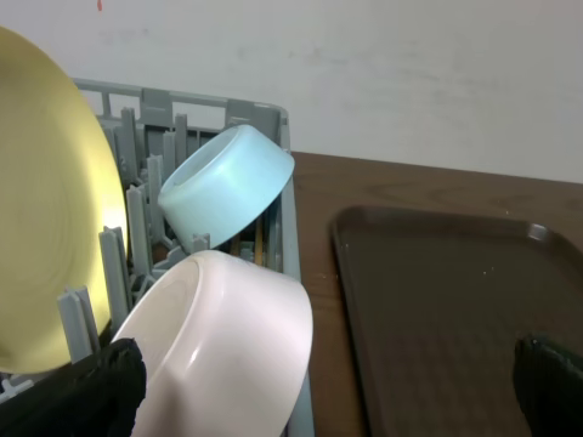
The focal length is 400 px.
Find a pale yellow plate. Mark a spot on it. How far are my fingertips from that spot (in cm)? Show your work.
Where the fingertips would meet: at (319, 358), depth ≈ 9.5 cm
Pale yellow plate: at (27, 196), depth ≈ 23.1 cm
Forward = object depth - fingertip depth = 23.1 - 9.5 = 13.6 cm
Right of the fingertips ≈ -17.4 cm
Down from the fingertips ≈ -4.7 cm
Total distance = √(forward² + right² + down²) = √(13.6² + (-17.4)² + (-4.7)²) = 22.6 cm
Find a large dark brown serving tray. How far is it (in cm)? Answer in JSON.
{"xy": [459, 281], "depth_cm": 38.3}
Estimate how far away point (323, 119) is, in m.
0.577
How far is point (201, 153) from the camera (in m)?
0.336
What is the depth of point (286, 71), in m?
0.535
